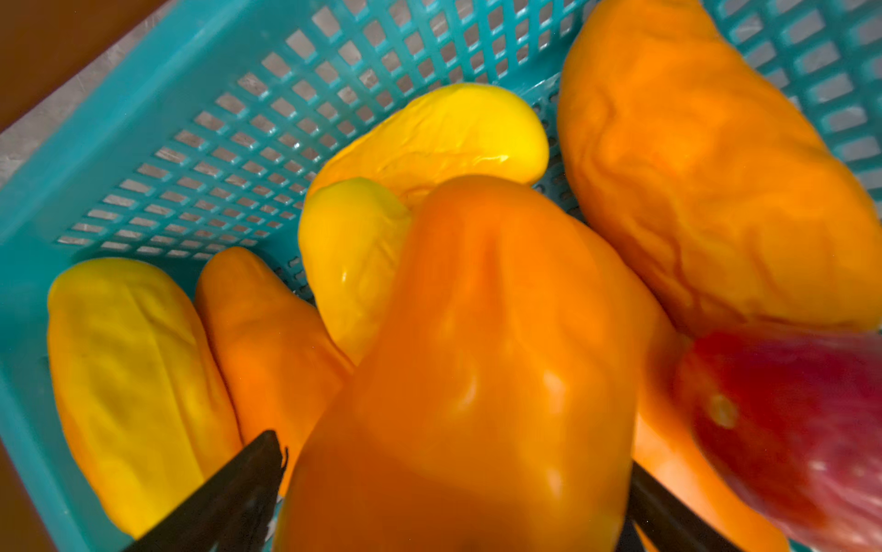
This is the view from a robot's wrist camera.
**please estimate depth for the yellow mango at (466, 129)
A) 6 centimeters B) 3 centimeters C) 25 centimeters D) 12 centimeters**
D

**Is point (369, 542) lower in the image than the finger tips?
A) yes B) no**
A

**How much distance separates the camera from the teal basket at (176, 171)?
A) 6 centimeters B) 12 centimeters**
B

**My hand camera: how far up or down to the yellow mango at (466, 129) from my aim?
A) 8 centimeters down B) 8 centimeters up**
B

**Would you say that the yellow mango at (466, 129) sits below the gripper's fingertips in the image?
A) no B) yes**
A

